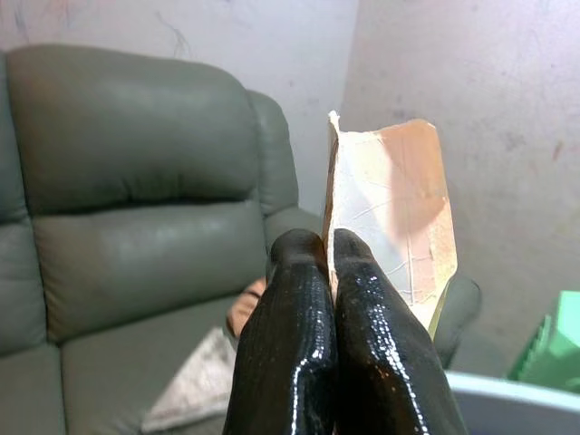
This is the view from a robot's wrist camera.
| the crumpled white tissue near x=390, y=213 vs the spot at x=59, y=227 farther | The spot at x=59, y=227. |
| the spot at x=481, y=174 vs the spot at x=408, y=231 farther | The spot at x=481, y=174. |
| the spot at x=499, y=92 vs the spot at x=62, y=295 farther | The spot at x=499, y=92. |
